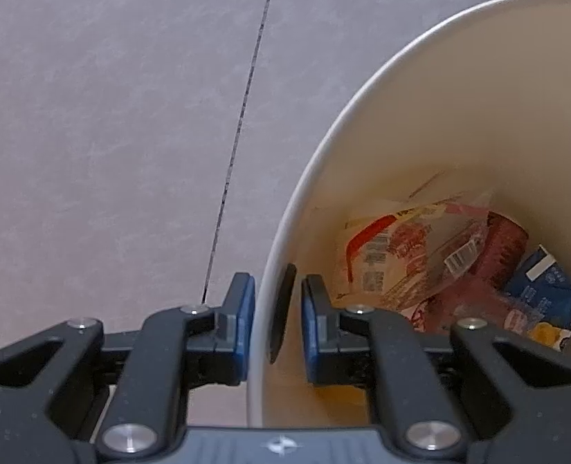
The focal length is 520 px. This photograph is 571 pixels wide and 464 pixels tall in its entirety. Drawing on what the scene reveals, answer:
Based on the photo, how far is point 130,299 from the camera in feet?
1.239

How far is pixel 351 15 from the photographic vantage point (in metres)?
0.391

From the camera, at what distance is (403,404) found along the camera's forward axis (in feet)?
0.240

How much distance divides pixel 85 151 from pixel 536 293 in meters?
0.340

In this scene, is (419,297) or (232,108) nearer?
(419,297)

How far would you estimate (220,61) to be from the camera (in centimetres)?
38.9

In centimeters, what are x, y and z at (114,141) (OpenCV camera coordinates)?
(-13.4, -6.9, 38.6)

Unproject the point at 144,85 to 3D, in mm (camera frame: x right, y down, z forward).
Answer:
(-112, -114, 389)

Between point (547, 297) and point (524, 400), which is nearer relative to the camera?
point (524, 400)

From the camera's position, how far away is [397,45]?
389mm

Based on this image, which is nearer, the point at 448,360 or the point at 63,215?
the point at 448,360

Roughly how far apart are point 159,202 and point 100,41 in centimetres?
14.8

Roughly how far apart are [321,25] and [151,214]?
7.92 inches

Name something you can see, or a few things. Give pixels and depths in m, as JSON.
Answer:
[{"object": "floor", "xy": [80, 45], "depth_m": 0.392}, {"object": "bin", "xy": [530, 87], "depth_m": 0.179}]

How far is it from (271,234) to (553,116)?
227 mm

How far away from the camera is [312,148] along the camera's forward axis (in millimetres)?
384

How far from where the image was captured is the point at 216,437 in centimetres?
6.8

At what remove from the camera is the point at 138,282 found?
0.378 metres
